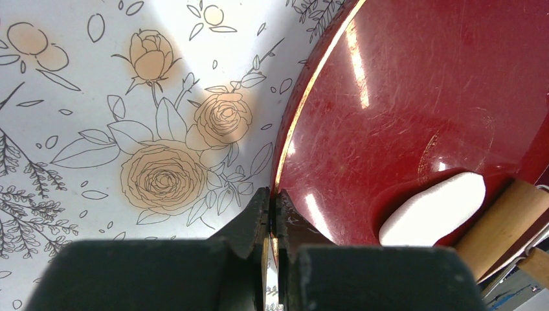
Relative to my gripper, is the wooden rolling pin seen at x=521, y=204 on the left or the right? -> right
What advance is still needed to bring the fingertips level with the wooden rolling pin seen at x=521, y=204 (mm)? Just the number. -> 35
